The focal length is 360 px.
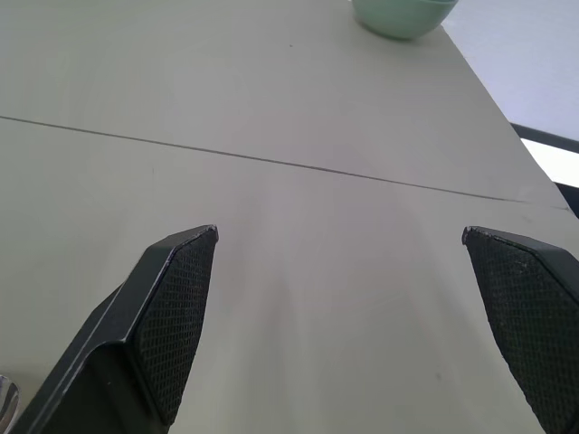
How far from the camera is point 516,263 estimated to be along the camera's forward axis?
0.08m

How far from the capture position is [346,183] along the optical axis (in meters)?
0.25

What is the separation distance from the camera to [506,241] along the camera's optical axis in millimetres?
83

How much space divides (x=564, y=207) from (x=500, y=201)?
0.07 m

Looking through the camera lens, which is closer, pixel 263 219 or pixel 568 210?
pixel 263 219

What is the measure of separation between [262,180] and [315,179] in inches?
1.49

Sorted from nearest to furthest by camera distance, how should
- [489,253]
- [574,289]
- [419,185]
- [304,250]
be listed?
[574,289] → [489,253] → [304,250] → [419,185]

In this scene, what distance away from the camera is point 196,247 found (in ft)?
0.29

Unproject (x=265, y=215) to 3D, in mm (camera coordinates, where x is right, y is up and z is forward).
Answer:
(-11, 1, 211)

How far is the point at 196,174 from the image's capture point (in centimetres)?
22.5

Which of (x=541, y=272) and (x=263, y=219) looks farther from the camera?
(x=263, y=219)

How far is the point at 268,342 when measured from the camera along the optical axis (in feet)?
0.51

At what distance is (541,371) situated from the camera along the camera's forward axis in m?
0.07

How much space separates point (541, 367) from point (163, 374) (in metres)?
0.07

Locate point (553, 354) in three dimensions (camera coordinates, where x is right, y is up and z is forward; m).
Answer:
(0.051, -0.026, 0.066)

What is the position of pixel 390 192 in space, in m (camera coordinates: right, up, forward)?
(0.076, 0.018, 0.255)

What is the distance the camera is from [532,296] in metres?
0.07

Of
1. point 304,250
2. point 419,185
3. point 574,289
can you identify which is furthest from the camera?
point 419,185

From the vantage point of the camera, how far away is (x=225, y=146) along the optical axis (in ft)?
0.82

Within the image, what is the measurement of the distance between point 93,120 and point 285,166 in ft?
0.44

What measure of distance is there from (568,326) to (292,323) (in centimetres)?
11.6

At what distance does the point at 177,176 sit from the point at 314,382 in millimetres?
142

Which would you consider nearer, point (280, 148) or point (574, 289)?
point (574, 289)
